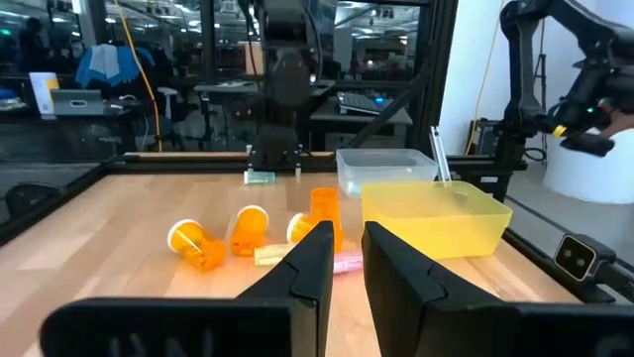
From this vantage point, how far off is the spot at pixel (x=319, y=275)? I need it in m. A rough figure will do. 0.07 meters.
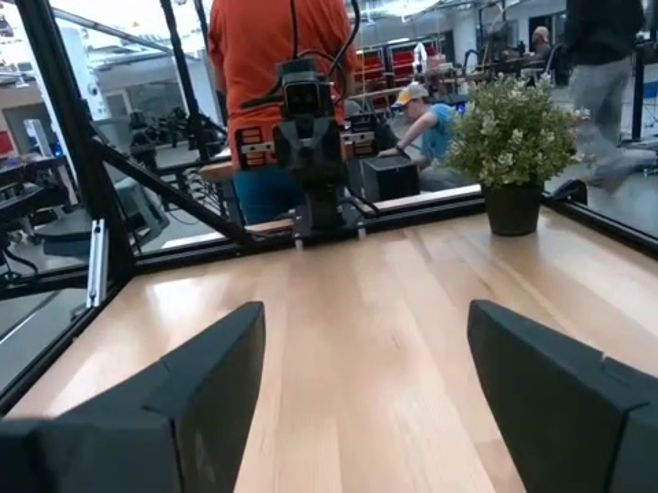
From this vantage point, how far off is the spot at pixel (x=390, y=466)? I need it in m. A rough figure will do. 0.30 meters.
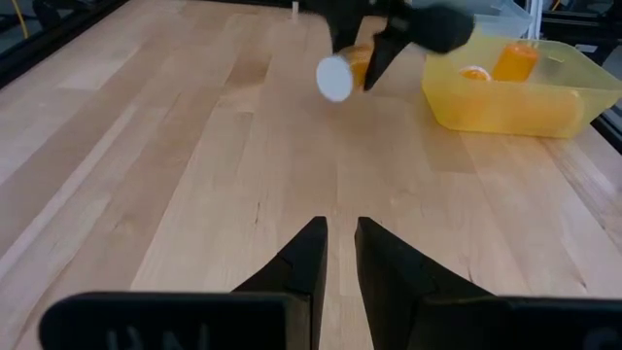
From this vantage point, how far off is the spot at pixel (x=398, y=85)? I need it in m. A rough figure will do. 0.44 meters.
